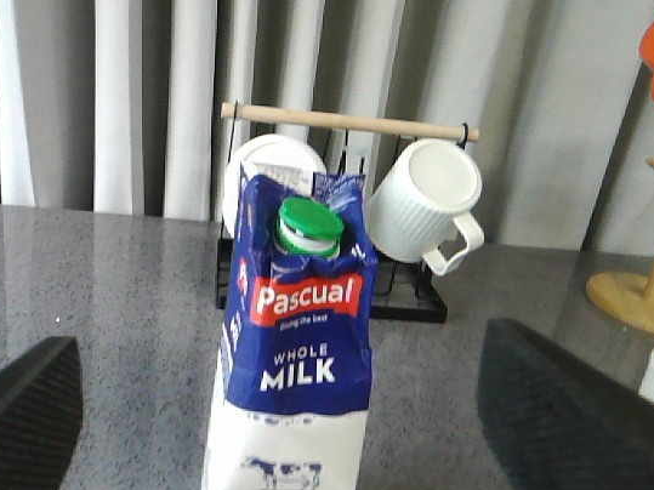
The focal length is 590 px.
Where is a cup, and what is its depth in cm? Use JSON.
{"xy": [430, 191], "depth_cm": 50.4}
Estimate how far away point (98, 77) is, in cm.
67.3
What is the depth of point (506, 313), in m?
0.617
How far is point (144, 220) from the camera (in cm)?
72.0
